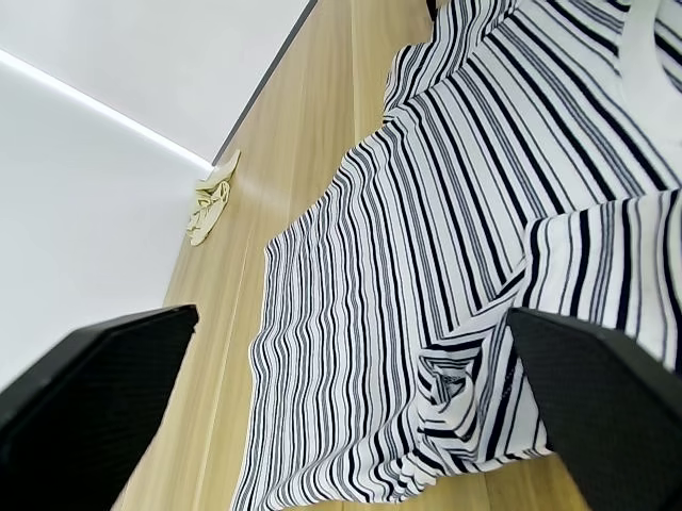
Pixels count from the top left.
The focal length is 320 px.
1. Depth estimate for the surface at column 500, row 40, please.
22.3 cm.
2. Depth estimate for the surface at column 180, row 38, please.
67.3 cm.
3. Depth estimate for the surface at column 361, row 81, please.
37.0 cm.
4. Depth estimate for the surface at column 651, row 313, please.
11.6 cm.
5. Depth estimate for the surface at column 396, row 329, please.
20.6 cm.
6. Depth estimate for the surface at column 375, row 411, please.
19.7 cm.
